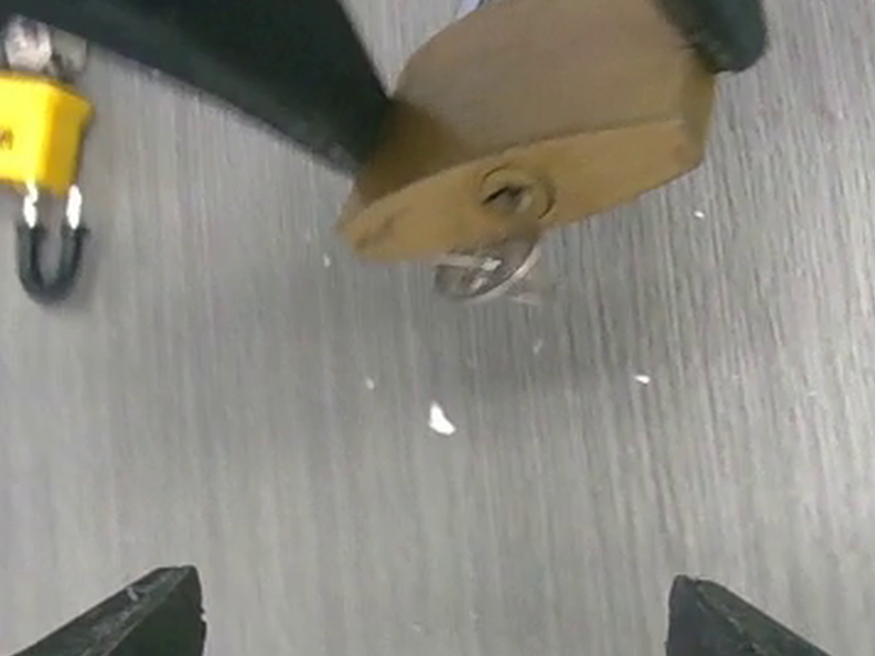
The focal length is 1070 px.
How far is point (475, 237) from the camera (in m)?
0.18
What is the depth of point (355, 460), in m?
0.34
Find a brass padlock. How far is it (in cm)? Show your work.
Pixel: (554, 97)
Edges: (351, 194), (687, 43)
Size in pixels = sqrt((687 - 351)^2 + (194 - 43)^2) = 368 px
Real size ≈ 6.2 cm
Depth = focal length * real size / size in pixels = 1070 * 6.2 / 368 = 18.0 cm
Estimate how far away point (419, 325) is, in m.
0.33
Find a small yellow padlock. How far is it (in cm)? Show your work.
Pixel: (18, 114)
Edges: (6, 184), (21, 72)
Size in pixels = sqrt((21 - 6)^2 + (184 - 72)^2) = 113 px
Real size ≈ 3.9 cm
Depth = focal length * real size / size in pixels = 1070 * 3.9 / 113 = 36.9 cm
